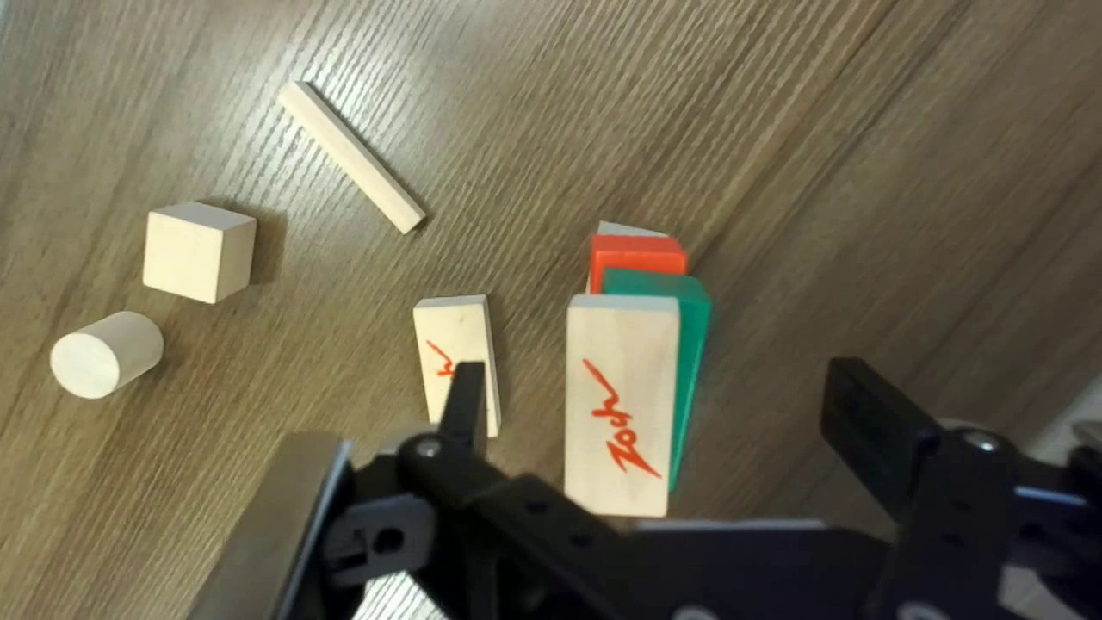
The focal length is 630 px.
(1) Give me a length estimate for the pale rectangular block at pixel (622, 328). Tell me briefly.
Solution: Maybe 6.5 centimeters.
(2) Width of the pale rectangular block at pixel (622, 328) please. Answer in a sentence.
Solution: I'd say 3.0 centimeters.
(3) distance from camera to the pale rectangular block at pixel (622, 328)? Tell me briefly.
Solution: Depth: 17.0 centimeters.
